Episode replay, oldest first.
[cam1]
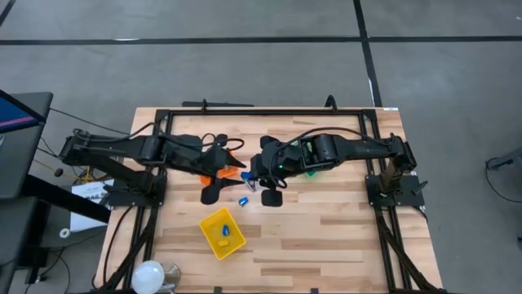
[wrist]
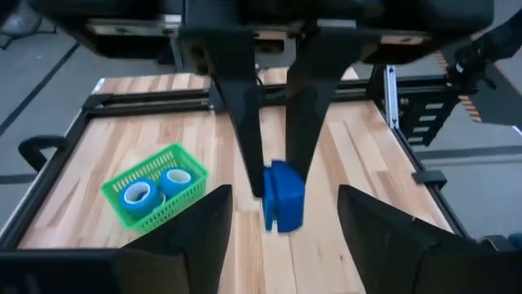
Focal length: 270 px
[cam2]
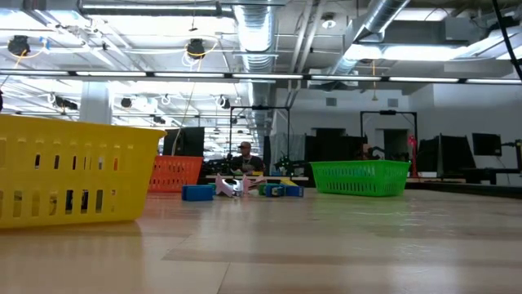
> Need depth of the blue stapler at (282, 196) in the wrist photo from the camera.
Depth: 10.1 centimetres.
